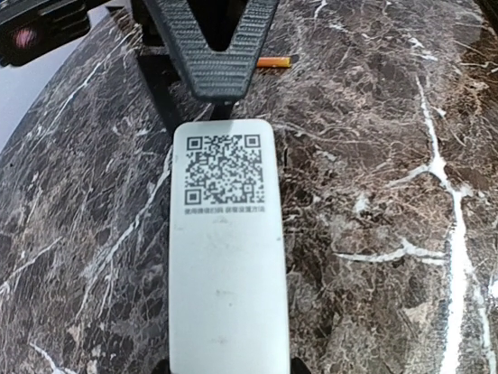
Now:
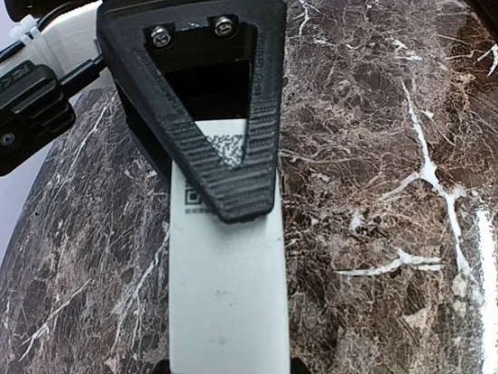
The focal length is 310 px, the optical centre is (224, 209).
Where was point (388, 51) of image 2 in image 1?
[404, 47]
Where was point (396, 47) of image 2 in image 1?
[413, 44]
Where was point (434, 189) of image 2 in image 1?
[442, 184]
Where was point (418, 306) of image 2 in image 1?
[419, 300]
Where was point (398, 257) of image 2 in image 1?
[402, 247]
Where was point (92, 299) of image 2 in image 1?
[60, 259]
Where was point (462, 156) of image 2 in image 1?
[471, 157]
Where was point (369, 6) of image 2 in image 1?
[388, 3]
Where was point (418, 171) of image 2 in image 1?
[427, 164]
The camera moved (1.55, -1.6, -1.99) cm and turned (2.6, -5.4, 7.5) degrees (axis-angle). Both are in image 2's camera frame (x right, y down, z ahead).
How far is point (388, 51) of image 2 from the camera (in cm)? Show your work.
Same point in image 1: (404, 47)
Lens distortion: too large to triangulate
Estimated depth ≈ 25.6 cm
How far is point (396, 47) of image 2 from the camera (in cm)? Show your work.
Same point in image 1: (413, 44)
Lens distortion: too large to triangulate
Estimated depth ≈ 25.3 cm
